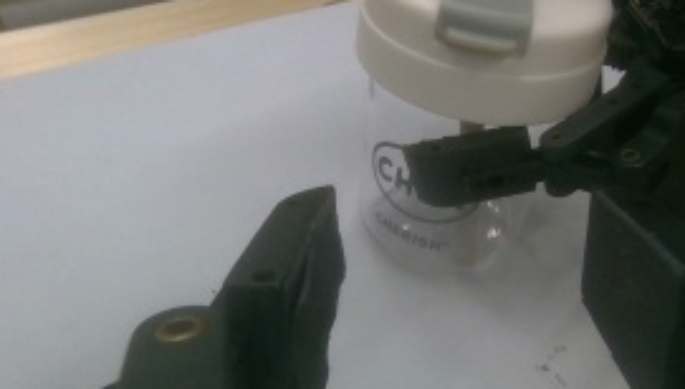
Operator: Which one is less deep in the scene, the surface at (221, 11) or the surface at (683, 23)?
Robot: The surface at (683, 23)
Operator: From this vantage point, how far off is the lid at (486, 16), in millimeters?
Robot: 144 mm
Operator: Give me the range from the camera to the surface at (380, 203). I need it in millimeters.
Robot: 214 mm
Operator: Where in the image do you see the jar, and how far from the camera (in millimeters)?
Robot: (428, 233), 212 mm
